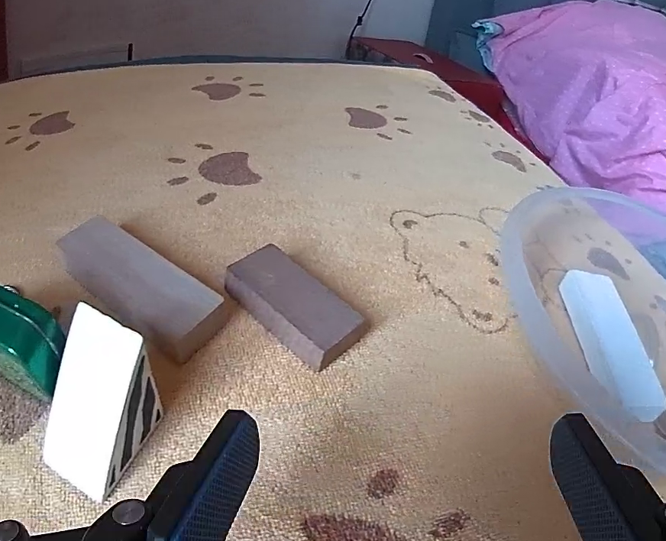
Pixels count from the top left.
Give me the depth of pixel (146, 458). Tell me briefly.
The scene depth at pixel (146, 458) is 145 mm.
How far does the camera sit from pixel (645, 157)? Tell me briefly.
From the lens, pixel (645, 157) is about 939 mm away.
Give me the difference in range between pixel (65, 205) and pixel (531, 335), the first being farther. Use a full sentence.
In this image, pixel (65, 205) is behind pixel (531, 335) by roughly 67 mm.
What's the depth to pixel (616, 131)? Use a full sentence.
From the viewpoint of this photo, pixel (616, 131) is 1000 mm away.
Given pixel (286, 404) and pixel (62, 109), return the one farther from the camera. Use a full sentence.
Of pixel (286, 404) and pixel (62, 109), the one farther from the camera is pixel (62, 109).
